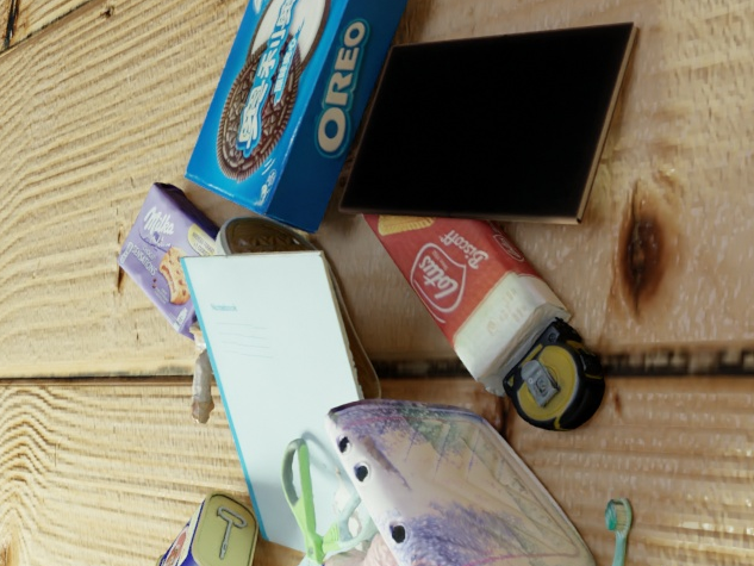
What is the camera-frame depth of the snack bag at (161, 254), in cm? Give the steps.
Opposite edges: (155, 183), (193, 338)
True size across the view ≈ 15.5 cm
Size in the image = √((193 − 155)² + (338 − 183)²) = 160 px
Focal length ≈ 1090 px
Depth = focal length × true size / size in the image = 1090 × 15.5 / 160 = 105.6 cm
